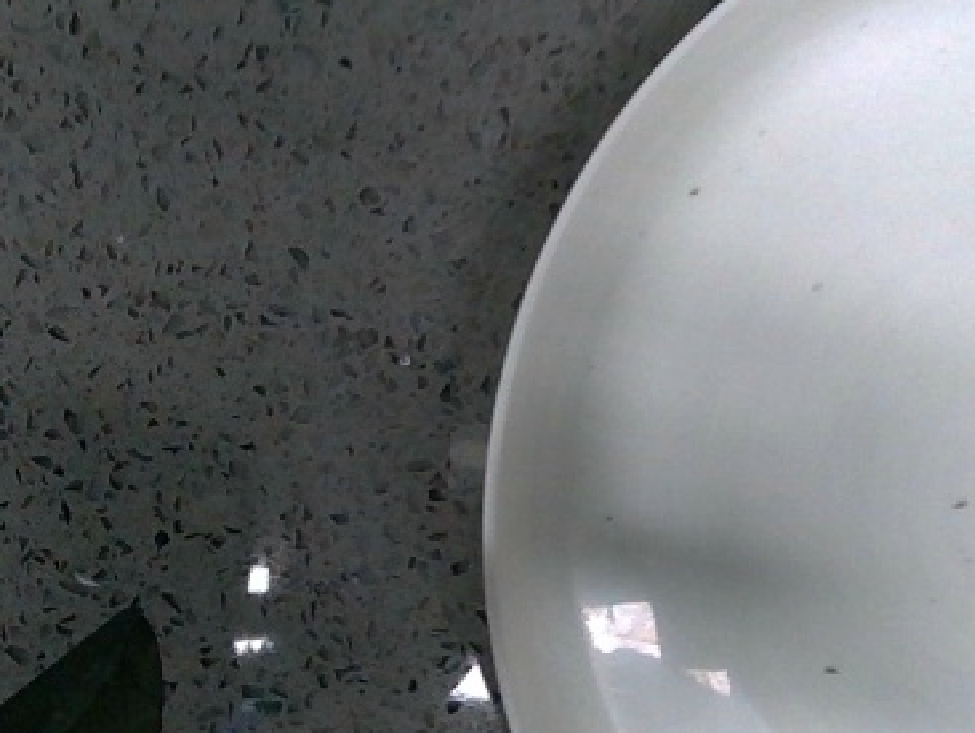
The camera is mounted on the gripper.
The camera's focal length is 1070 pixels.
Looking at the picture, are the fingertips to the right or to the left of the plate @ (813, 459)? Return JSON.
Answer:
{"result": "left"}
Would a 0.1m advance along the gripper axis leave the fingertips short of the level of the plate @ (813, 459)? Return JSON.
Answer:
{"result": false}
